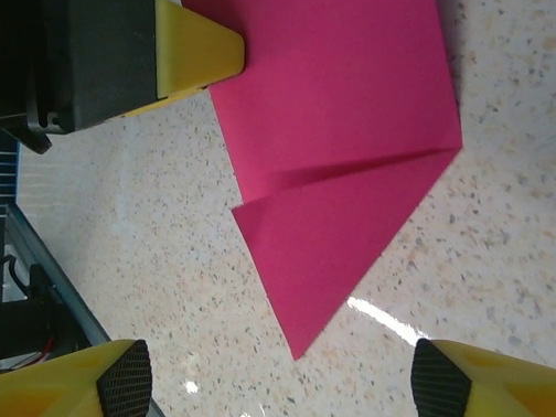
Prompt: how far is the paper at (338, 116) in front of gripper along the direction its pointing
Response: 9.9 centimetres

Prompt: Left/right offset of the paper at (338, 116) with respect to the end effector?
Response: right 2.3 centimetres

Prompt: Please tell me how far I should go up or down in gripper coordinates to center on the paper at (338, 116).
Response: up 2.7 centimetres

